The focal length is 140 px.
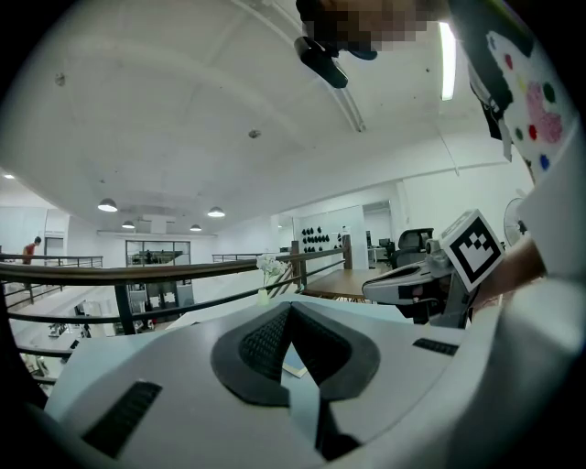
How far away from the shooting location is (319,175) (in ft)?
9.500

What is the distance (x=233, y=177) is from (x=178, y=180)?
1622mm

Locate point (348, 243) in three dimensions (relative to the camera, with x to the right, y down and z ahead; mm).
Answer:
(1126, 164, 2557)

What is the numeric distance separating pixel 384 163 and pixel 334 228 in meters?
2.612

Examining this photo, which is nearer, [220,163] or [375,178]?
[375,178]

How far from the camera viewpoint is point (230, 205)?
4802 millimetres

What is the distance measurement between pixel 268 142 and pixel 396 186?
334.6cm

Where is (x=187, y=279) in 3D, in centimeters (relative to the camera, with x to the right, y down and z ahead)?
(-53.6, 23.5, 60.5)

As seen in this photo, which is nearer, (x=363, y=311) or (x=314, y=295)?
(x=363, y=311)

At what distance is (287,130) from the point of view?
8.053 feet

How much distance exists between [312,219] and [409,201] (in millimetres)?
3270

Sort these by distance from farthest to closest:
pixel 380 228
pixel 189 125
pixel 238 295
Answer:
pixel 380 228 → pixel 189 125 → pixel 238 295

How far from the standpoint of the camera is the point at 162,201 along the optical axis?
3793mm

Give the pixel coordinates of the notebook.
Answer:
[293, 367]

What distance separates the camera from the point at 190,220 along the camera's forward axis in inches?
195.96

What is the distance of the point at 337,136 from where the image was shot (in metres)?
2.646

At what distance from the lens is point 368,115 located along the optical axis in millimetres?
1917

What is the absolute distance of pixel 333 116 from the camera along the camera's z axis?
2140 millimetres
